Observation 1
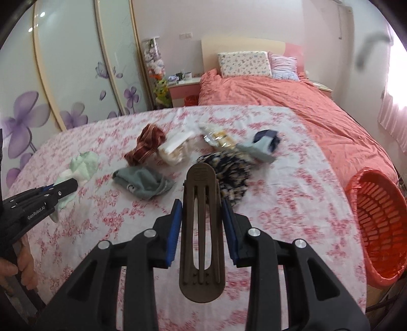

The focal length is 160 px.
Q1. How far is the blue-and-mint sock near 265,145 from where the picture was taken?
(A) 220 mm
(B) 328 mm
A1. (A) 220 mm

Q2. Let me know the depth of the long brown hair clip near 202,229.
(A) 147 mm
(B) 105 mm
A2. (B) 105 mm

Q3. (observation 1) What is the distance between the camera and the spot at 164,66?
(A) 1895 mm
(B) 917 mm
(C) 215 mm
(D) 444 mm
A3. (A) 1895 mm

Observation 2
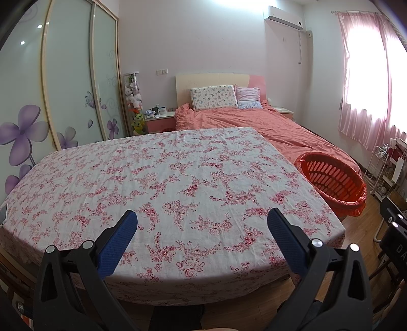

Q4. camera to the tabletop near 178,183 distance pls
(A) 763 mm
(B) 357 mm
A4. (B) 357 mm

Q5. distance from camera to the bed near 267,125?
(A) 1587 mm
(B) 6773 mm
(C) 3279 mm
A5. (A) 1587 mm

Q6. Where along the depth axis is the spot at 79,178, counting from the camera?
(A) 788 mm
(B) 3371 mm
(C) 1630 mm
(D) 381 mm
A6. (D) 381 mm

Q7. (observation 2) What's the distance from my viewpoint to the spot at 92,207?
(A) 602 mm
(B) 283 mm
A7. (B) 283 mm

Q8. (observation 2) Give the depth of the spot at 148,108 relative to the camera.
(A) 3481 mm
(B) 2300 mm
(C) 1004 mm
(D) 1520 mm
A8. (B) 2300 mm

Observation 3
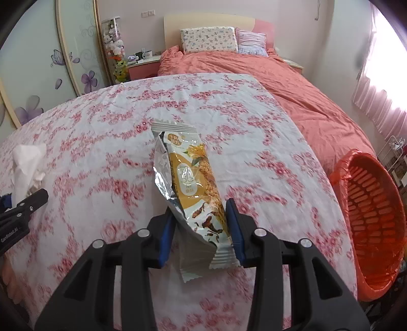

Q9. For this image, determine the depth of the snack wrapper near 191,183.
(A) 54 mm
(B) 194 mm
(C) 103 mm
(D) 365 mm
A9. (C) 103 mm

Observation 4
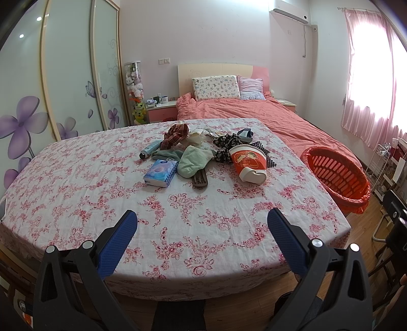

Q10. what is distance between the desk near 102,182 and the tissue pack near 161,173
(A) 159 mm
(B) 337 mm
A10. (A) 159 mm

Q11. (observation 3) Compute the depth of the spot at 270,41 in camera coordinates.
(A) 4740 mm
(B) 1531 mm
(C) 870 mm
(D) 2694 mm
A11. (B) 1531 mm

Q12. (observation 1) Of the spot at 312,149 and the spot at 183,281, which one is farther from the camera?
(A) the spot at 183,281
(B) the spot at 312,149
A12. (B) the spot at 312,149

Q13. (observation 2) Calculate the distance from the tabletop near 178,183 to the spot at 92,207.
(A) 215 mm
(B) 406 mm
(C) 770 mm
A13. (A) 215 mm

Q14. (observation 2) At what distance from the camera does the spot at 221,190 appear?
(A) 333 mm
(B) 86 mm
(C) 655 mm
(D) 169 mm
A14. (A) 333 mm

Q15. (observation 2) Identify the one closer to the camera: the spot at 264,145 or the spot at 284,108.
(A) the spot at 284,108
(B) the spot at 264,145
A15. (B) the spot at 264,145

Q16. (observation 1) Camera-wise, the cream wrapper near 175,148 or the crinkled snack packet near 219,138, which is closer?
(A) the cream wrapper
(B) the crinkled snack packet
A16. (A) the cream wrapper

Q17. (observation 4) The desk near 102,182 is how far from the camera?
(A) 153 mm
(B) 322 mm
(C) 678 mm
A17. (B) 322 mm

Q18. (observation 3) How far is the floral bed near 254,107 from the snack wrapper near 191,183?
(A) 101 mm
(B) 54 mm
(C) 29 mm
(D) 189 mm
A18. (D) 189 mm

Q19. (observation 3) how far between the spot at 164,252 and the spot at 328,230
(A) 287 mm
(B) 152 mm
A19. (B) 152 mm

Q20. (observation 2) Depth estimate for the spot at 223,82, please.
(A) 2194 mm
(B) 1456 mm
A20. (A) 2194 mm

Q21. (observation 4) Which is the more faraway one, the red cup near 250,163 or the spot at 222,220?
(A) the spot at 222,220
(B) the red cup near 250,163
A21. (B) the red cup near 250,163

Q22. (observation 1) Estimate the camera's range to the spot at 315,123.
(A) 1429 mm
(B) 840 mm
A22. (B) 840 mm

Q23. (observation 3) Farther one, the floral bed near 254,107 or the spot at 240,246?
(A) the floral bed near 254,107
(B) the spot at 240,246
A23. (A) the floral bed near 254,107

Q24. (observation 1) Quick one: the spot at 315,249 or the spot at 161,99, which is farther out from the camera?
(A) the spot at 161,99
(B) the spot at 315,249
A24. (A) the spot at 161,99

